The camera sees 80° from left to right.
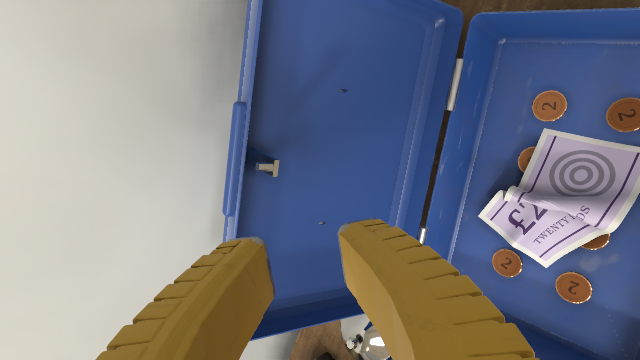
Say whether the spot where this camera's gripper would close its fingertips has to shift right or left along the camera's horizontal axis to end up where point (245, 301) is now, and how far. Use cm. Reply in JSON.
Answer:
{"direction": "left", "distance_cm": 2.1}

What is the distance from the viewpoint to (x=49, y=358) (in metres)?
0.29

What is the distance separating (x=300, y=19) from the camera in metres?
0.25

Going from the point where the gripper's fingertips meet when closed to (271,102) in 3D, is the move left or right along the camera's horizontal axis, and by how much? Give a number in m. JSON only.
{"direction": "left", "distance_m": 0.026}

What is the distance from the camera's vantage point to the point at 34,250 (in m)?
0.24

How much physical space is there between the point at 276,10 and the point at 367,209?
0.17m

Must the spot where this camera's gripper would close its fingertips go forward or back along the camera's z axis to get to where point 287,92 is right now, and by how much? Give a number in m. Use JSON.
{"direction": "forward", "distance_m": 0.095}

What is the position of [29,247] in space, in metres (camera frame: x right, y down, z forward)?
(-0.180, 0.042, 0.239)

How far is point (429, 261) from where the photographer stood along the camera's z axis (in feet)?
0.38

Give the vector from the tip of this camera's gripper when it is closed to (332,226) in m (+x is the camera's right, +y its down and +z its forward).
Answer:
(0.016, 0.002, 0.146)

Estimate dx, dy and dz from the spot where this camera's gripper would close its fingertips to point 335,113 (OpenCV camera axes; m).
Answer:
(0.017, -0.085, 0.120)

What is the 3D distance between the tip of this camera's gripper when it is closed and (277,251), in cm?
12.7

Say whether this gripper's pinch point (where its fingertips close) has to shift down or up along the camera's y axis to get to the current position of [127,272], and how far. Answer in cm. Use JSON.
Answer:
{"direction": "down", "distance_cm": 3.7}

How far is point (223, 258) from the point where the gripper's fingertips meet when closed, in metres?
0.04

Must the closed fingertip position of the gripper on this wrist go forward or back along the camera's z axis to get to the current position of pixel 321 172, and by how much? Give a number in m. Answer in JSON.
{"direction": "forward", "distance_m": 0.127}

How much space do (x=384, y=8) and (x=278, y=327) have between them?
0.25 meters

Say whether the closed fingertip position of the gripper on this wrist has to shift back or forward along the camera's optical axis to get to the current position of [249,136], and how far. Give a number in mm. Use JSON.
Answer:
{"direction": "forward", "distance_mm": 88}

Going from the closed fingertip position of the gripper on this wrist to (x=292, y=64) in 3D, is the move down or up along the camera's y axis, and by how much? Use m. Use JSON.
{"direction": "up", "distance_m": 0.112}

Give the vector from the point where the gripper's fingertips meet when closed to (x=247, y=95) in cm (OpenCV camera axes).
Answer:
(-3.6, -8.4, 5.6)

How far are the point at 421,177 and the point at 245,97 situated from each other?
172 mm
